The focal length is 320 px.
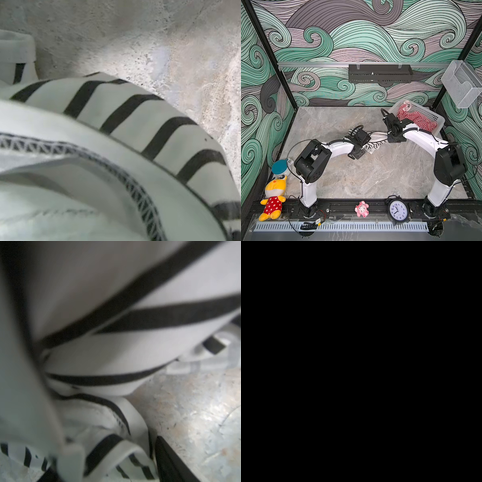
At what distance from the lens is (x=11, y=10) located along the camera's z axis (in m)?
0.192

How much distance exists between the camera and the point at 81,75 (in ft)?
0.641

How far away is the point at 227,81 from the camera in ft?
0.609

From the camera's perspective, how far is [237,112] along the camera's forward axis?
0.189m

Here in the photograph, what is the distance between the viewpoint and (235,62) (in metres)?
0.182

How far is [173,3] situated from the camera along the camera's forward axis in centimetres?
18.0

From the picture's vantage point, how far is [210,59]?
0.603ft
